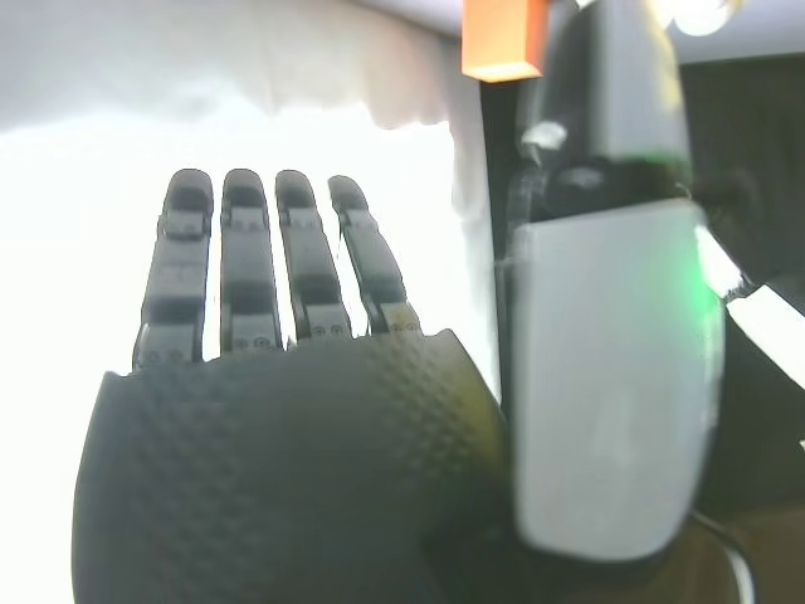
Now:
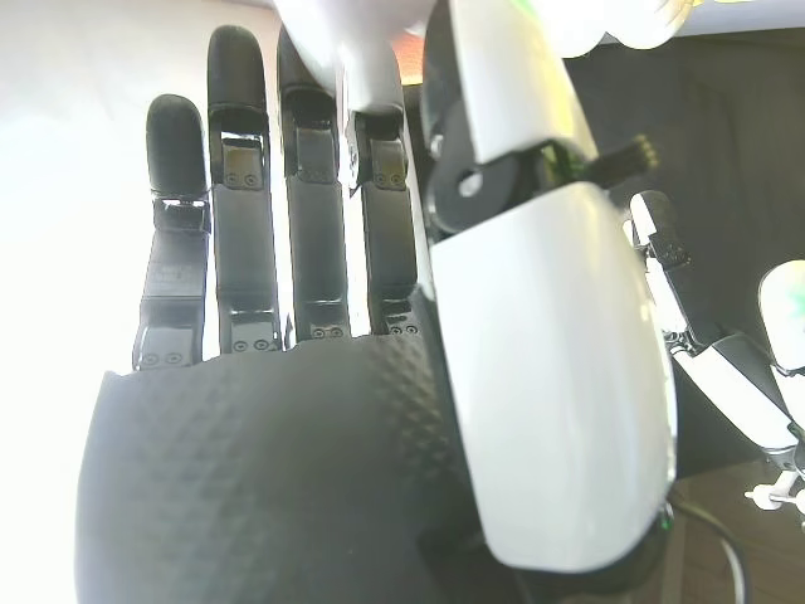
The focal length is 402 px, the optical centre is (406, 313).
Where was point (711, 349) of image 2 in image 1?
[763, 288]
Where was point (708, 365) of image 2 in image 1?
[762, 306]
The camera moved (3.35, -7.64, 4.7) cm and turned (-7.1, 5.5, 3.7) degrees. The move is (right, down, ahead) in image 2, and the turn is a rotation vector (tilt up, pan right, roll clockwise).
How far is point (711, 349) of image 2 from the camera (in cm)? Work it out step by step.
Match in image 1: (763, 288)
Lens distortion: too large to triangulate
Depth by eye ≈ 19.9 cm
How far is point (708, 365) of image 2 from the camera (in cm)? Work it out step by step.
Match in image 1: (762, 306)
Lens distortion: too large to triangulate
Depth by eye ≈ 20.7 cm
